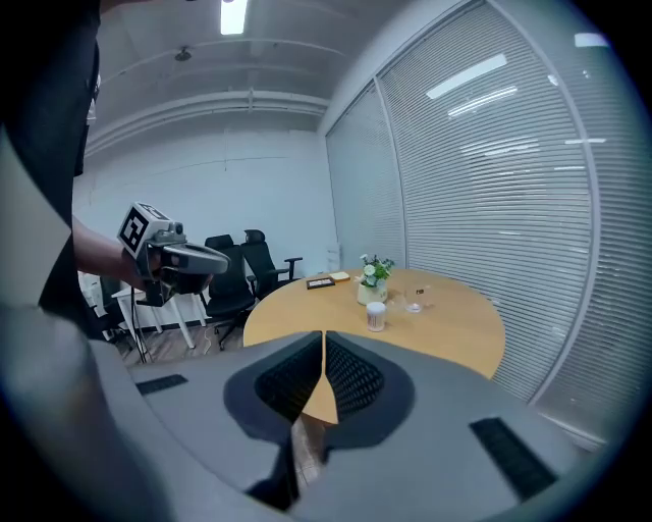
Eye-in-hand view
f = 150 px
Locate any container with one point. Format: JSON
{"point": [377, 316]}
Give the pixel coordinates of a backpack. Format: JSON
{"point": null}
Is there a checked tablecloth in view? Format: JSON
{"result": false}
